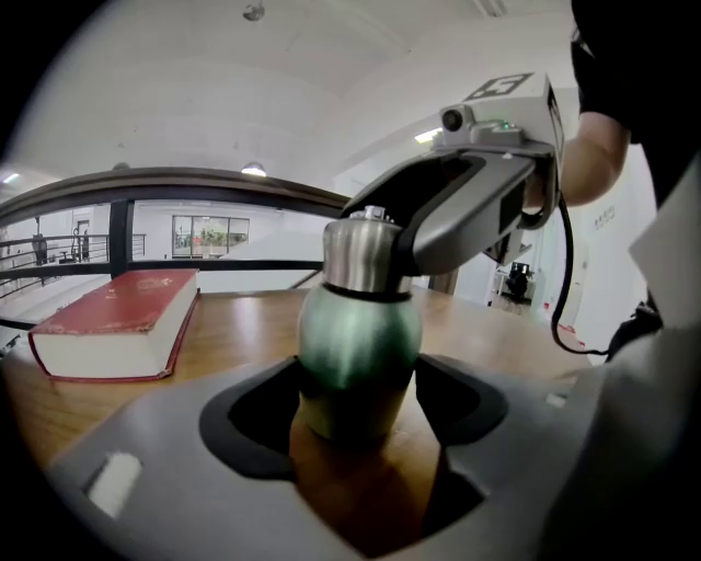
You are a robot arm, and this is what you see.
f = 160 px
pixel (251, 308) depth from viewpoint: 10.1 in
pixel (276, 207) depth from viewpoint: 16.2 in
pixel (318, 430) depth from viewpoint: 3.7 in
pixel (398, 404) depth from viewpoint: 3.7 in
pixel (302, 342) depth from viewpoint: 3.6 in
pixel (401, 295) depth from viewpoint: 3.5 in
